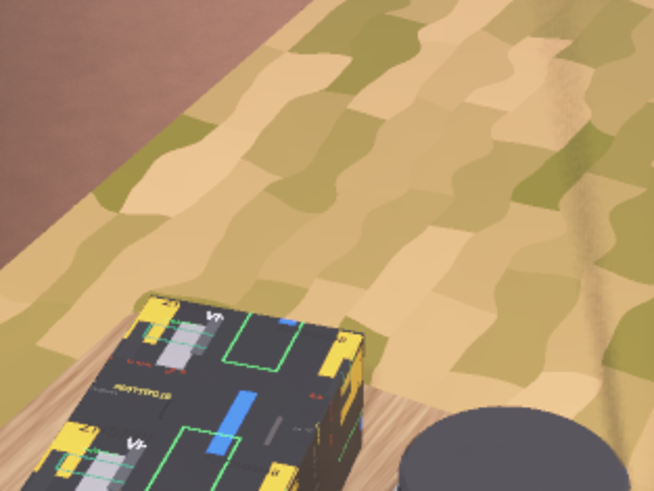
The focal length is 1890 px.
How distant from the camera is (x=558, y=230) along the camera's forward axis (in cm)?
93.7

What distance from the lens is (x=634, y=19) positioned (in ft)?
3.730

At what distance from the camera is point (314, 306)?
88.0cm

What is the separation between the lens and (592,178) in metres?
0.980

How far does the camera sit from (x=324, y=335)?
75.8 cm

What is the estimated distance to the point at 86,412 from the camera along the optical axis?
0.714 meters

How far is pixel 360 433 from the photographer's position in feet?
2.572
